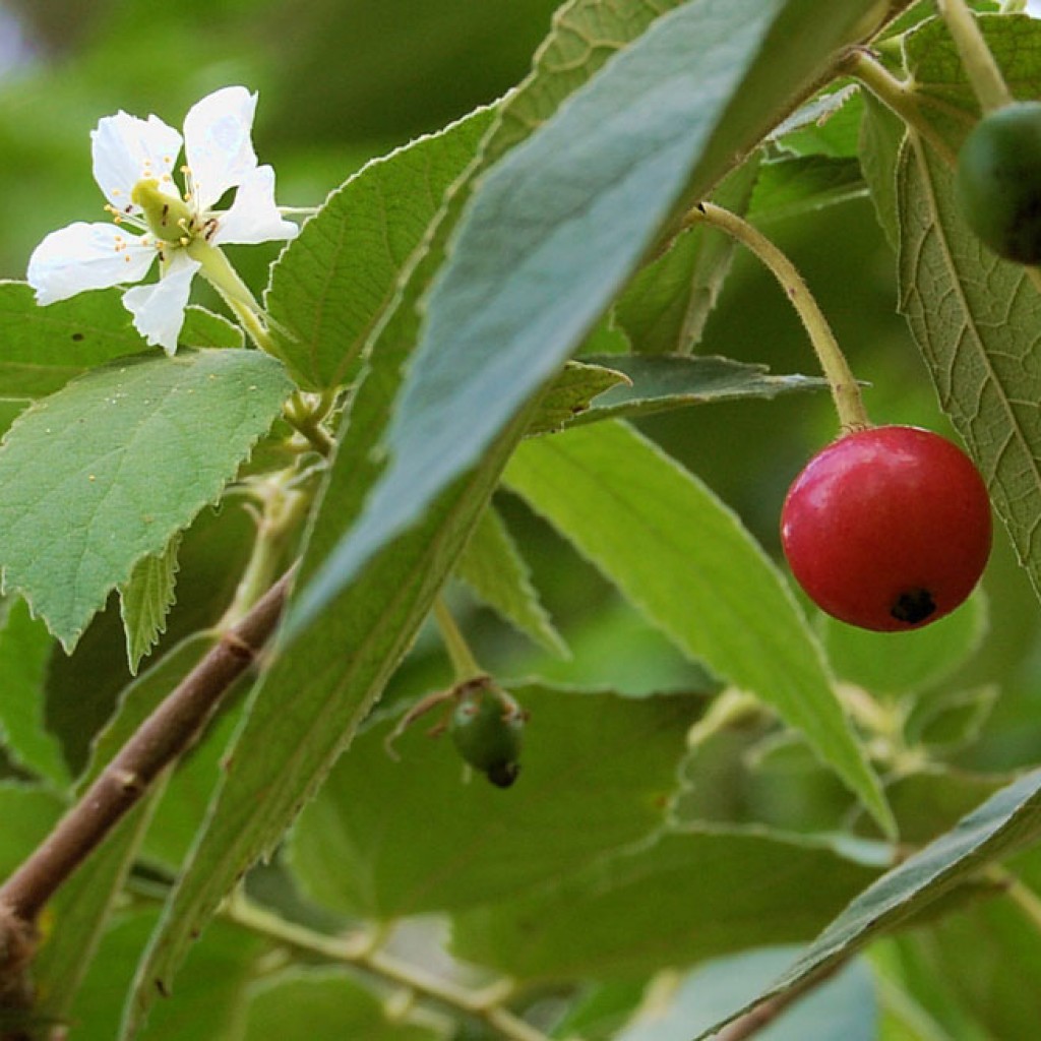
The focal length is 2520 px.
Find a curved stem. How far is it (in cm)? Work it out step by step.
Pixel: (803, 308)
Edges: (709, 202), (869, 425)
Span in pixels = √((869 − 709)² + (425 − 202)²) = 274 px
Physical span ≈ 1.6 cm
Distance from the camera = focal length × physical span / span in pixels = 2520 × 1.6 / 274 = 14.7 cm
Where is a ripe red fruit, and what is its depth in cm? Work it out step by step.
Pixel: (886, 527)
Edges: (785, 554), (989, 502)
Span in pixels = √((989 − 785)² + (554 − 502)²) = 211 px
Physical span ≈ 1.2 cm
Distance from the camera = focal length × physical span / span in pixels = 2520 × 1.2 / 211 = 14.3 cm
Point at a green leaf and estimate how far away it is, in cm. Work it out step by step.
Pixel: (670, 918)
Edges: (451, 946), (876, 871)
Span in pixels = √((876 − 451)² + (946 − 871)²) = 432 px
Physical span ≈ 3.7 cm
Distance from the camera = focal length × physical span / span in pixels = 2520 × 3.7 / 432 = 21.6 cm
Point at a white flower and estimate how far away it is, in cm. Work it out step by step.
Pixel: (164, 211)
Edges: (49, 303), (255, 95)
Span in pixels = √((255 − 49)² + (303 − 95)²) = 293 px
Physical span ≈ 1.9 cm
Distance from the camera = focal length × physical span / span in pixels = 2520 × 1.9 / 293 = 16.3 cm
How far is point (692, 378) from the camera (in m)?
0.157
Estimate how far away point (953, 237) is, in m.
0.148
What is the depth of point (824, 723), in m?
0.187
